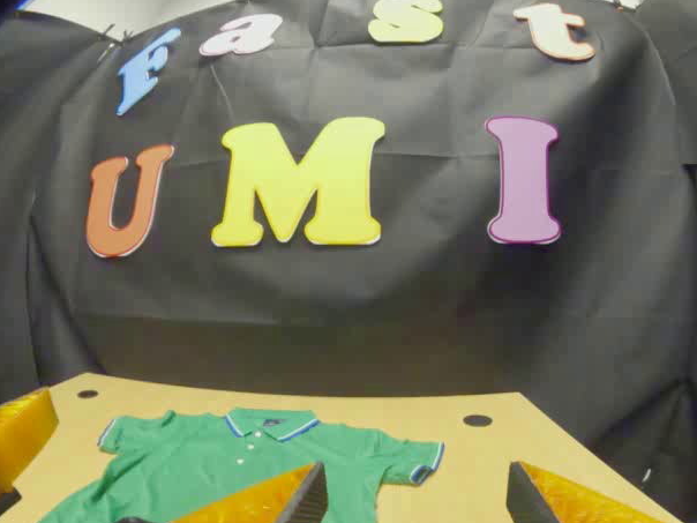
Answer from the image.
How far is the green polo shirt at pixel <202, 472> from me, looking through this camera? In cm, please. Leave out the unit.

42.0

Checking: how far is the surface at <398, 342> from my camera right now? In cm, please. Leave out the unit.

72.1

Can you tell how far the surface at <229, 488> is from the camera? In cm, please. Leave out the unit.

38.7

Looking at this photo, what's the depth of the surface at <568, 360>? In cm, please. Leave out the unit.

64.8

At what distance from the camera does the surface at <276, 55> appear? In cm, please. Leave out the unit.

85.9

